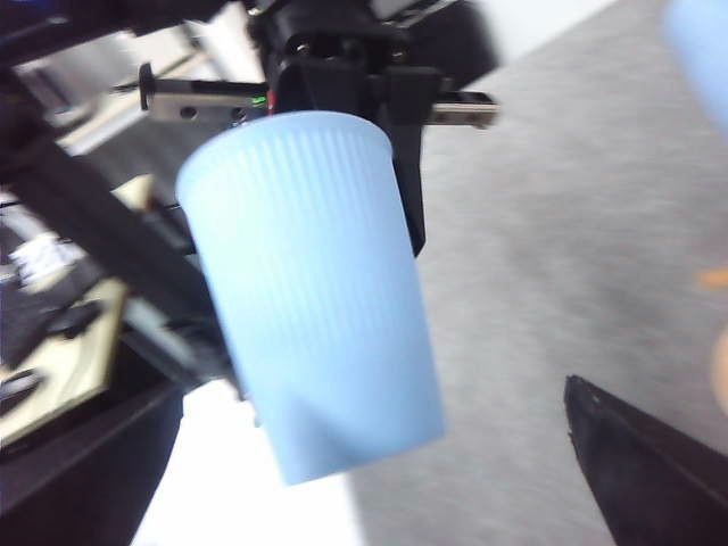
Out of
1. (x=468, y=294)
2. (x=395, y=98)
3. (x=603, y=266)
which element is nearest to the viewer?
(x=395, y=98)

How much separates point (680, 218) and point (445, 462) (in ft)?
1.091

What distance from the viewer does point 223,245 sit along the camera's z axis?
0.482 ft

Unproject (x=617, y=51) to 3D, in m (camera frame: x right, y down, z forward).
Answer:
(0.369, -0.334, 0.786)

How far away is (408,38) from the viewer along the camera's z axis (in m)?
0.221

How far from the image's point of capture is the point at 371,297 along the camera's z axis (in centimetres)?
14.7

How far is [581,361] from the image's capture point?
45.2 centimetres

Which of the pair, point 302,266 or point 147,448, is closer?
point 147,448

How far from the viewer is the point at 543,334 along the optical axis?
48.9 centimetres

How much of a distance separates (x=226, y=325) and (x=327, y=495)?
372 mm

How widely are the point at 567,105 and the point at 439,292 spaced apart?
0.366 meters

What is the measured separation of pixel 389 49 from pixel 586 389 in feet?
0.542

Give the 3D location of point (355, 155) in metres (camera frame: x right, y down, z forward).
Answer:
(-0.005, -0.034, 0.150)

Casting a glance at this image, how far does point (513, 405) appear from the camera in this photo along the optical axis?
0.451m

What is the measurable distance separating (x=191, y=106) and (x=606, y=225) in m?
0.459

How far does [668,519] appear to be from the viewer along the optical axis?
0.268 feet

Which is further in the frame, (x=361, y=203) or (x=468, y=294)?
(x=468, y=294)

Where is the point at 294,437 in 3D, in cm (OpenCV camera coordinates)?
(-2.2, 4.7, 14.5)

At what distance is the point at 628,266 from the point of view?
1.642 feet

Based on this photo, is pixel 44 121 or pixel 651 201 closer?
pixel 44 121

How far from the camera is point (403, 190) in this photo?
0.215m

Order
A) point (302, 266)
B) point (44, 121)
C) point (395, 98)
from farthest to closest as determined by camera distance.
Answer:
point (44, 121) > point (395, 98) > point (302, 266)

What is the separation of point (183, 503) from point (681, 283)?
53.3cm
